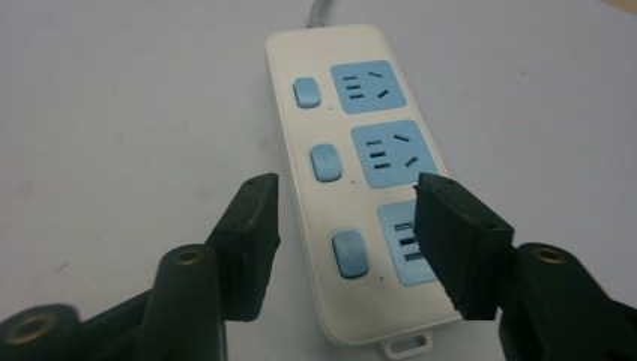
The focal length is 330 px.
How far away from the viewer does the strip at <331, 119> sit?
Answer: ~159 mm
So which is further, the spot at <128, 80> or the spot at <567, 33>?
Answer: the spot at <567, 33>
Depth check: is the spot at <350, 160> in front of the spot at <628, 112> from the camera's point of view? Reply YES or NO.
Answer: YES
